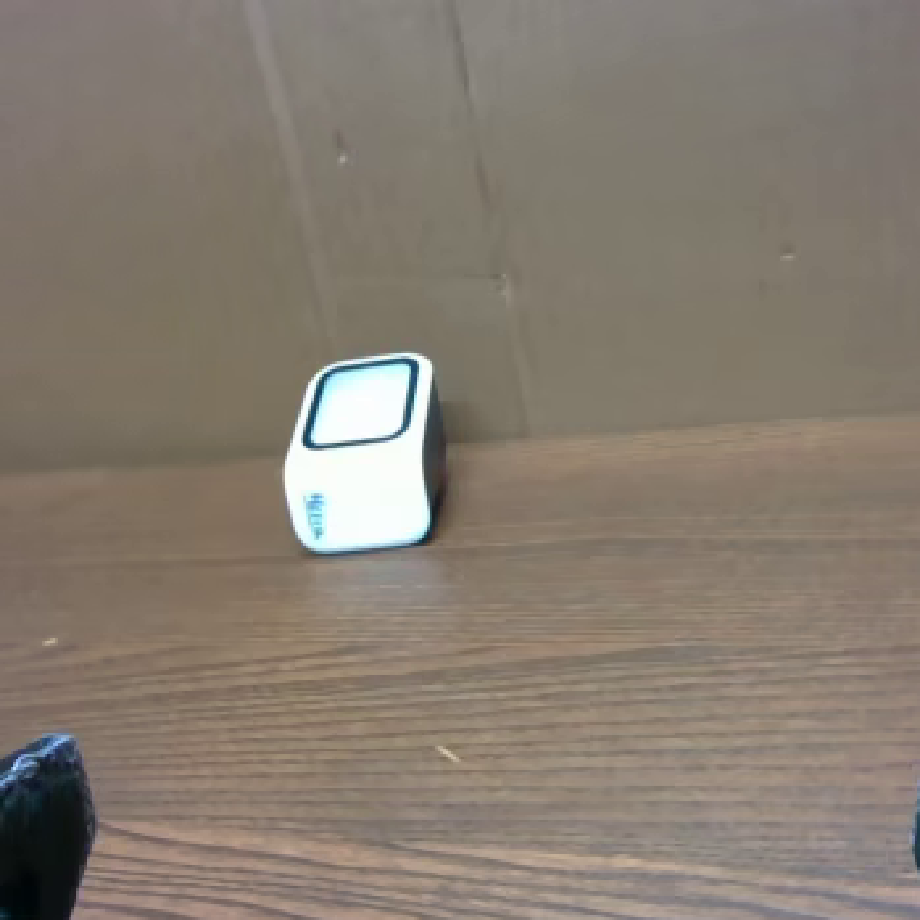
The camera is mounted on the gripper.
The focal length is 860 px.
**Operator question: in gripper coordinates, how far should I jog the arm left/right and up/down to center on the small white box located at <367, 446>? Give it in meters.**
left: 0.084 meters, down: 0.136 meters

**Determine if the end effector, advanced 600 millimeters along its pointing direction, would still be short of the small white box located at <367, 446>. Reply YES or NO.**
NO

